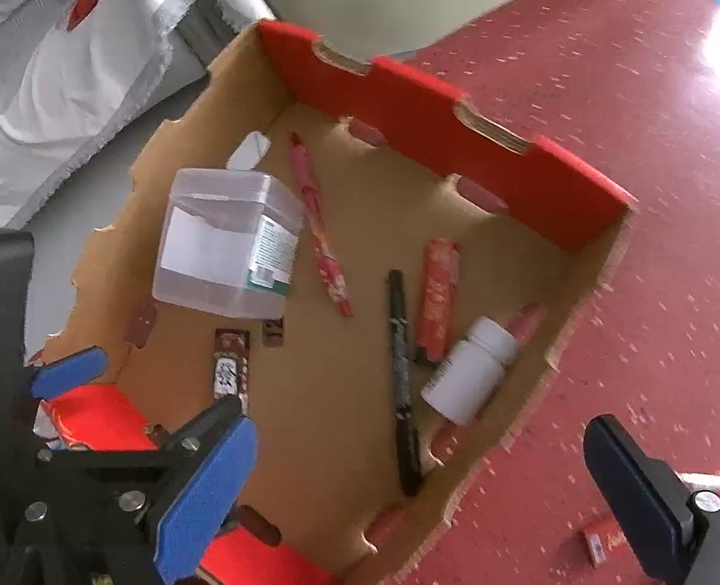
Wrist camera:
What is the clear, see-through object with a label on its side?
A plastic container.

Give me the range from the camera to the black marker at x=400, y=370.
That's 0.224 m.

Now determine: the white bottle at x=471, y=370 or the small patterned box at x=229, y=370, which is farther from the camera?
The small patterned box is deeper.

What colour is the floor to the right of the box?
The floor is dark red with light flecks.

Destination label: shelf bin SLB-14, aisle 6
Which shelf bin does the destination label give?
SLB-14

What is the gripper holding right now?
Nothing, it is open.

